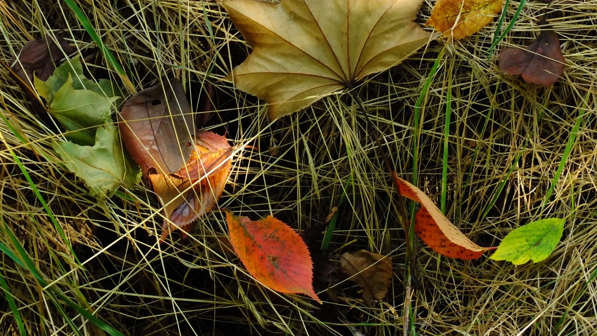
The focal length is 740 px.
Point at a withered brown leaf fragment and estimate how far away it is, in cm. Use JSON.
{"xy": [159, 129], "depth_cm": 52.0}
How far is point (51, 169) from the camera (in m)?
0.505
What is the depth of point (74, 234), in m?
0.515
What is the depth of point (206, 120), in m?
0.537
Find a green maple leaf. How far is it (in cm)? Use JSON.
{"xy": [99, 162], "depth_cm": 50.8}
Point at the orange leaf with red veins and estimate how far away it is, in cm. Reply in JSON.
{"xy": [194, 182], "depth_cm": 51.8}
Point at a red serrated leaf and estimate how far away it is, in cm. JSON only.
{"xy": [272, 254], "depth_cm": 49.6}
